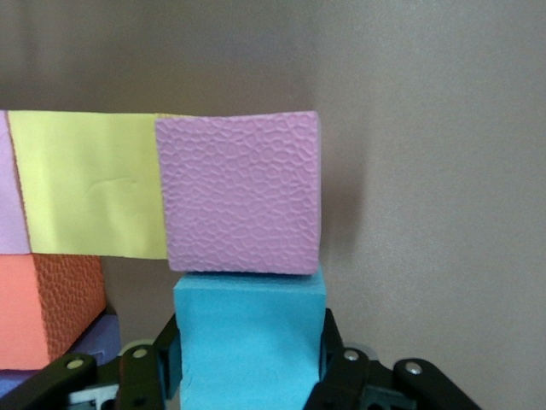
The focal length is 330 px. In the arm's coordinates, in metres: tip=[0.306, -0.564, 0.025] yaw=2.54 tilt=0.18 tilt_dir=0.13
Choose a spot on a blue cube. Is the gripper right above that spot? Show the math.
Blue cube: pixel (249, 337)
Spot straight below the gripper: (254, 333)
Error right in the image ≈ 0.004 m
Error up in the image ≈ 0.017 m
Image right, in the arm's axes = (cos(yaw), sin(yaw)) = (cos(2.54), sin(2.54)) = (-0.824, 0.566)
Image up, in the arm's axes = (-sin(yaw), cos(yaw)) = (-0.566, -0.824)
Move = error right × image right + error up × image up = 0.004 × (-0.824, 0.566) + 0.017 × (-0.566, -0.824) = (-0.013, -0.012) m
Goal = tip + move = (0.306, -0.564) + (-0.013, -0.012) = (0.293, -0.576) m
Distance to move = √((-0.013)² + (-0.012)²) = 0.018 m
Lined up (within 0.02 m)? 0.018 < 0.02, so yes
